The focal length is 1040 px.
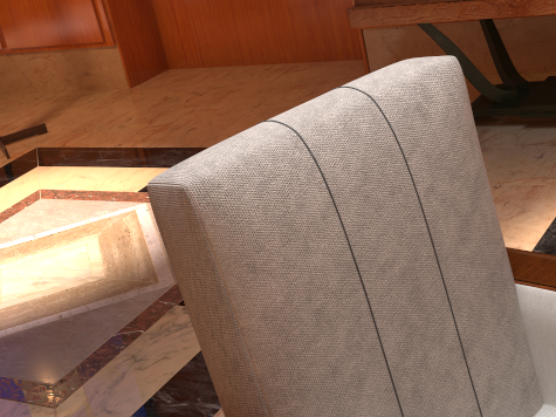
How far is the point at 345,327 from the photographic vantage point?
4.72 feet

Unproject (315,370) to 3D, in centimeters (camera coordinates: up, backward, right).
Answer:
(-22, -142, 5)

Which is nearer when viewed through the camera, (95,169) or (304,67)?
(95,169)

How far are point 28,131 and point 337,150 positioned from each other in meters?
4.12

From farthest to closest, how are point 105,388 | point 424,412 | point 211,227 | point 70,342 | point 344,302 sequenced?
1. point 70,342
2. point 105,388
3. point 424,412
4. point 344,302
5. point 211,227

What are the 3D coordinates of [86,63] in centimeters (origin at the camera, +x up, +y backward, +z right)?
(83, -595, -110)

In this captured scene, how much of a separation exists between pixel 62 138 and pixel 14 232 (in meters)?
1.18

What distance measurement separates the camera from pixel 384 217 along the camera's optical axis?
1473 mm

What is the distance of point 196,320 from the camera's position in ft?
4.66

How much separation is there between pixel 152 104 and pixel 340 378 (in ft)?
13.5

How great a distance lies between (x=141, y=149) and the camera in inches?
187

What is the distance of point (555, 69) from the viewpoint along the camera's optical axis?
451cm

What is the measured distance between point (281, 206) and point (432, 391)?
15.3 inches

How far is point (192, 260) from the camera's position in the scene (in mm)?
1368

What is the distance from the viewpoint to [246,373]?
140 cm

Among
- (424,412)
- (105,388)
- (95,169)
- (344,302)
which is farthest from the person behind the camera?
(95,169)

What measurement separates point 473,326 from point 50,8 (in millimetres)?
4714

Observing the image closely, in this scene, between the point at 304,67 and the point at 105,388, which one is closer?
the point at 105,388

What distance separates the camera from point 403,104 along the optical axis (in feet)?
4.98

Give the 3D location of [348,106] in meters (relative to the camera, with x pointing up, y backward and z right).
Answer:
(0.15, -1.48, 0.10)

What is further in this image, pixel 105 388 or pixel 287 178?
pixel 105 388

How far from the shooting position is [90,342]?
3.10m

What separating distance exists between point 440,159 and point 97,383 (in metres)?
1.61
